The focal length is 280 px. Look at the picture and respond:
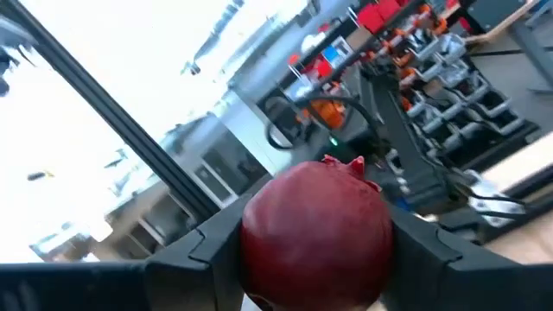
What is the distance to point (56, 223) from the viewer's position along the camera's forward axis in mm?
3577

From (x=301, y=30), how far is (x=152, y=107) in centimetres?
248.7

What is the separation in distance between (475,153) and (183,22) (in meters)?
3.83

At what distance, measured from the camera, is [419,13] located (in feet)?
5.96

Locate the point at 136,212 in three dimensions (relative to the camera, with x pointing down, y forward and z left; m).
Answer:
(0.773, 3.916, 1.997)

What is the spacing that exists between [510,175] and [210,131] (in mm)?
4364

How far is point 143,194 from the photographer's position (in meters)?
3.88

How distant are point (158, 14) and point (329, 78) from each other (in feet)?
9.40

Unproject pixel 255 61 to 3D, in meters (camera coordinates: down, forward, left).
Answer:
(-1.479, 4.327, 0.350)

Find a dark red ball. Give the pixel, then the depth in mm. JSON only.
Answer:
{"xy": [315, 233], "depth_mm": 71}

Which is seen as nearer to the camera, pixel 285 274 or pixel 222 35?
pixel 285 274

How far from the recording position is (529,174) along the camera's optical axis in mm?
502

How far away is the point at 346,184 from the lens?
0.260ft

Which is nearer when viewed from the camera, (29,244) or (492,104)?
(492,104)

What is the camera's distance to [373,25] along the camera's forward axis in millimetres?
1887

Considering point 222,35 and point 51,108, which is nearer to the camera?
point 51,108

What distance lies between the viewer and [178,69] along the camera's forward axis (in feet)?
13.79

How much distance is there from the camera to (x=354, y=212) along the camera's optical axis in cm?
7.4
